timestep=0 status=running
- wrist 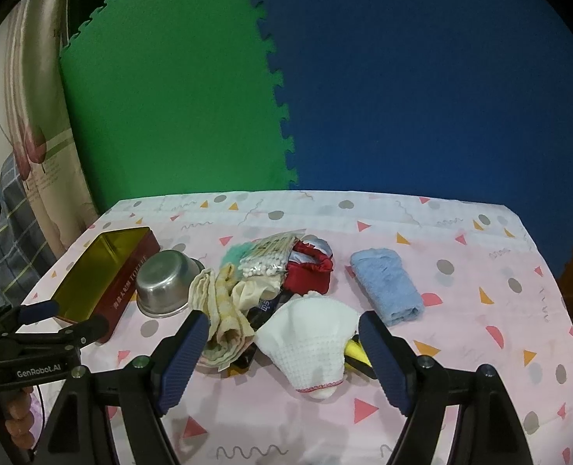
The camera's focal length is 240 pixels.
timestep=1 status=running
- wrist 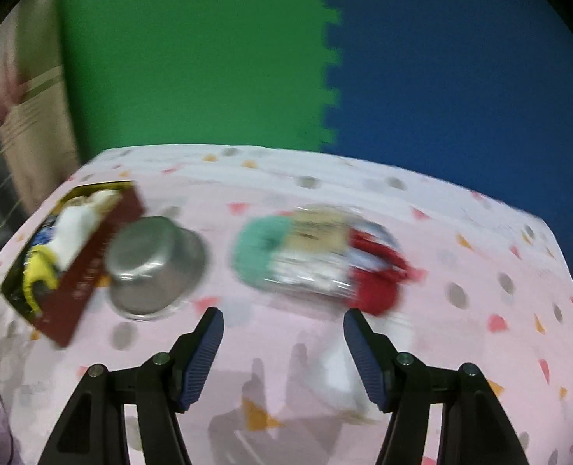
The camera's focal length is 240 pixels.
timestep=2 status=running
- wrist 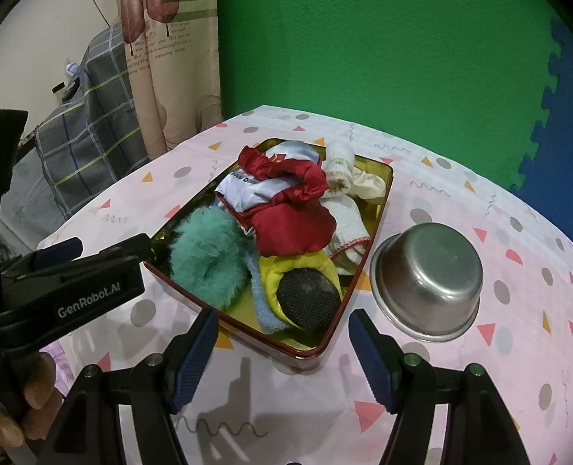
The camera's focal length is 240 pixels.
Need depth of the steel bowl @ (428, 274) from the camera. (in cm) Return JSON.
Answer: {"result_cm": 16.8}
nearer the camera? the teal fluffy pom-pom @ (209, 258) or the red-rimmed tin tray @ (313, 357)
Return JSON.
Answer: {"result": "red-rimmed tin tray"}
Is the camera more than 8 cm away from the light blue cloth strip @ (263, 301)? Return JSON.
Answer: {"result": true}
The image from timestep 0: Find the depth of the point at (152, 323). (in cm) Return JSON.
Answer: {"result_cm": 28.8}
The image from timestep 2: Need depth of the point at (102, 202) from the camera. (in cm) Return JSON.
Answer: {"result_cm": 33.3}
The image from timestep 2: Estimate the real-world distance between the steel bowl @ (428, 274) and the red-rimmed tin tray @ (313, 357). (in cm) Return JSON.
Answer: {"result_cm": 11.5}
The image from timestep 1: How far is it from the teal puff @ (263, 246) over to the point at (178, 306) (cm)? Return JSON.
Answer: {"result_cm": 10.0}
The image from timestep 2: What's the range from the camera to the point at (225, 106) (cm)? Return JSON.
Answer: {"result_cm": 68.6}
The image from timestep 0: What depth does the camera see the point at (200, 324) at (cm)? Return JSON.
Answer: {"result_cm": 10.3}
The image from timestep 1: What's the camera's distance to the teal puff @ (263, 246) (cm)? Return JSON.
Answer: {"result_cm": 22.3}
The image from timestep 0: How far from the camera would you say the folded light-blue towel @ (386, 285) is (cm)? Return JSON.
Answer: {"result_cm": 25.9}
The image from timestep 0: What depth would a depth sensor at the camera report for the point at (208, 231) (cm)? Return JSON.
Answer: {"result_cm": 45.7}
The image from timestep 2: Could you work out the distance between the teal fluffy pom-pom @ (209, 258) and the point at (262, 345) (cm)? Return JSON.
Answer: {"result_cm": 7.7}
